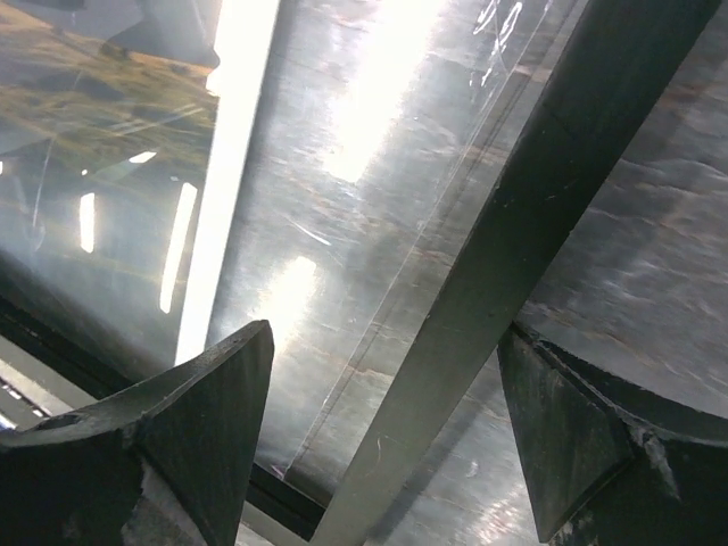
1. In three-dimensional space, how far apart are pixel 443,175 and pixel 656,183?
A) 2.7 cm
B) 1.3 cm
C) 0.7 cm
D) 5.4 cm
D
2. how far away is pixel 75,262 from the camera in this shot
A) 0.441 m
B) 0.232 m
B
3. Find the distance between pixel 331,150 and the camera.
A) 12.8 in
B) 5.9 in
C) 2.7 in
B
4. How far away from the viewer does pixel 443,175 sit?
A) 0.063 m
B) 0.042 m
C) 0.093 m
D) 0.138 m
D
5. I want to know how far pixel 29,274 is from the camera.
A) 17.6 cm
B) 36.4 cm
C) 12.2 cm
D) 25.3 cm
D
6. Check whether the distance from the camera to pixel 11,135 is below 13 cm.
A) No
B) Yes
A
